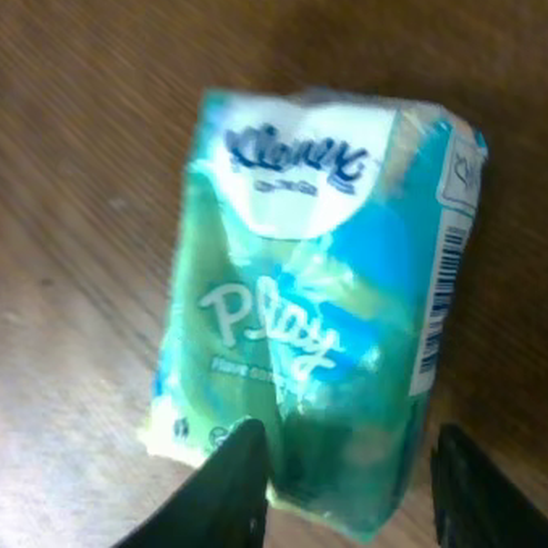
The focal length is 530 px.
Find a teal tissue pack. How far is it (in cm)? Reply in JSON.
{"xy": [332, 183], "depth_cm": 9.2}
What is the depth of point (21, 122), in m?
0.182
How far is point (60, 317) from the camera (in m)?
0.166
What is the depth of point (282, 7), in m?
0.134
